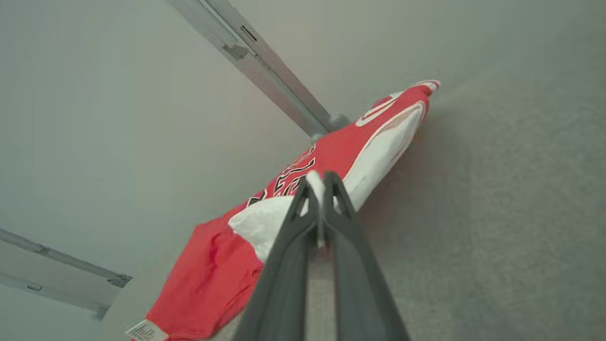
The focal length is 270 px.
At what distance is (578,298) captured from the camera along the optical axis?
12.4cm

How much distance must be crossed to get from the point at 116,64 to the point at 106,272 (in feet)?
2.92

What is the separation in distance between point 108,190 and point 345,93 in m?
0.66

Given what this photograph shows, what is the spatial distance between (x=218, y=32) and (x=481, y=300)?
0.49 m

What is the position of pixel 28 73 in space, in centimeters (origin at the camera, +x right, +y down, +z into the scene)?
(-51.8, -18.2, 48.9)

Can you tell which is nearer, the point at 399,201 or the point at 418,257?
the point at 418,257

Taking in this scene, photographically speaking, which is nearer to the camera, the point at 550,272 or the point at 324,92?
the point at 550,272

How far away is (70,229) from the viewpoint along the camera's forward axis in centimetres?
83.1

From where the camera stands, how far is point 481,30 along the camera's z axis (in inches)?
17.78

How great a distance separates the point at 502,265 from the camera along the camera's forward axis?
153 millimetres

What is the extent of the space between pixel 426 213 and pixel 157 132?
57.0 cm

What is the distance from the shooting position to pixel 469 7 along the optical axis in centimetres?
42.6

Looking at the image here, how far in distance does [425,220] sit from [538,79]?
149 millimetres

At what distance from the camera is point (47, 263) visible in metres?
0.92

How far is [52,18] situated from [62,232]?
0.70 metres

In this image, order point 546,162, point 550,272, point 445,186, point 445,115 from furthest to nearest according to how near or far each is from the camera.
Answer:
point 445,115 → point 445,186 → point 546,162 → point 550,272

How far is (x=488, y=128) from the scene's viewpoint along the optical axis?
20.9 centimetres

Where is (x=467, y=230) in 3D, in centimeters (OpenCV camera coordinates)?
(11.0, 4.0, 17.7)

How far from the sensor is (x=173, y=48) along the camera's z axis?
464 millimetres

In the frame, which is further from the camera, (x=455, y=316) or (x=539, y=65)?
(x=539, y=65)

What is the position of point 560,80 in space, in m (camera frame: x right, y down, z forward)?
(0.198, -0.069, 0.193)

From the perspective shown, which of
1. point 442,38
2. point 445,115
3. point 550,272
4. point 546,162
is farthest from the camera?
point 442,38

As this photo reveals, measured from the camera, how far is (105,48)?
0.46 metres
